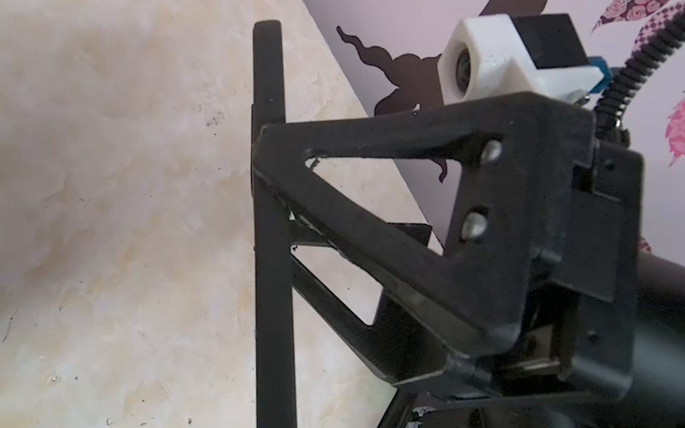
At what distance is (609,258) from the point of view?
127 millimetres

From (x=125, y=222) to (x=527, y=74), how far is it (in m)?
0.247

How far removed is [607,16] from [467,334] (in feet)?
1.800

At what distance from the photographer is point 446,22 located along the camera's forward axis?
0.612 metres

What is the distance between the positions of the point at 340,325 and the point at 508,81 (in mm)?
112

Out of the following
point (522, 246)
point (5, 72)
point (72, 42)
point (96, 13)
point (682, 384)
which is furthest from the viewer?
point (96, 13)

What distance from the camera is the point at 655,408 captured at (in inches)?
5.87

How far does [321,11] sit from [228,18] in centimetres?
24.1

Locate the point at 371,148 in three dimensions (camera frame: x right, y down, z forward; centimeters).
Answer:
(0.7, -1.7, 13.4)

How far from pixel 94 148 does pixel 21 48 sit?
8.0 centimetres

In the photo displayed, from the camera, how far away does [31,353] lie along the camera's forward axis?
0.739 ft

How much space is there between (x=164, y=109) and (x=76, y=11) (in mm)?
97

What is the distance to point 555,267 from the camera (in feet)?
0.401

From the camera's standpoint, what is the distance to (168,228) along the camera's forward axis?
32.1 cm

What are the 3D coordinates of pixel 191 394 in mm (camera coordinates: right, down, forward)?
(-100, 111, 293)

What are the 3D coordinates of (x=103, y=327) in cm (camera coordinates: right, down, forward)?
(-14.6, 6.5, 26.1)

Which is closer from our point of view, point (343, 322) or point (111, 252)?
point (343, 322)

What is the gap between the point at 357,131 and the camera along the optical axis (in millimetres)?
136

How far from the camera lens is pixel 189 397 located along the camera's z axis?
0.955ft

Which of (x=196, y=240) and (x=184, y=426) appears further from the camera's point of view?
(x=196, y=240)

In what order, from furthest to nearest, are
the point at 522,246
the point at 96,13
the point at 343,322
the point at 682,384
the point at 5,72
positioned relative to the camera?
the point at 96,13
the point at 5,72
the point at 343,322
the point at 682,384
the point at 522,246

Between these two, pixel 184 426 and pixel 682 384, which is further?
pixel 184 426

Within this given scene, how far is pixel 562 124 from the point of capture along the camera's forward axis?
12.7 cm
